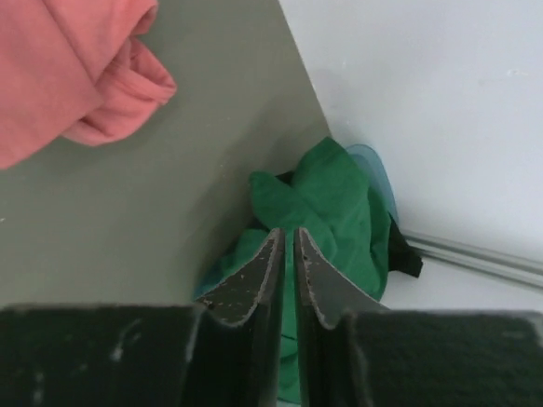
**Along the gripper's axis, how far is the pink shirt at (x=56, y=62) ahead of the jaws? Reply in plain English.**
Along the gripper's pointing direction, the pink shirt at (x=56, y=62) lies ahead of the fingertips by 0.136 meters.

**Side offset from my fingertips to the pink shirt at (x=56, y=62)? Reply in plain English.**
To be in line with the pink shirt at (x=56, y=62), the fingertips should slide 0.156 meters left.

